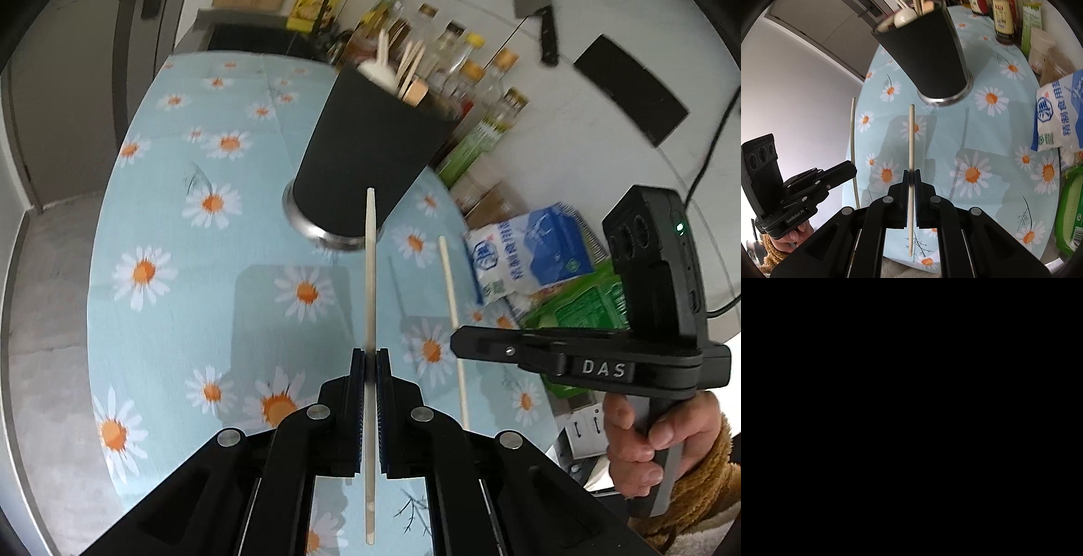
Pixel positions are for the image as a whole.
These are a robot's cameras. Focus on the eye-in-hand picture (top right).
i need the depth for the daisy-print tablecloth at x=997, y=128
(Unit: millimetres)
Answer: 173 mm
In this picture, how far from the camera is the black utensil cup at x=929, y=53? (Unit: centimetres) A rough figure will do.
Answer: 13 cm
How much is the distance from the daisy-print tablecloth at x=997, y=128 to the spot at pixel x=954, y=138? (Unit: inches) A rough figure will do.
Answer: 3 in
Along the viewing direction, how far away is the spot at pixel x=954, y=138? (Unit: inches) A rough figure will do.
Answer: 8 in
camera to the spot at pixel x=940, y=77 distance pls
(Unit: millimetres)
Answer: 175 mm
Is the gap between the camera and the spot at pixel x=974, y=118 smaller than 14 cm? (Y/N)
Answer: N
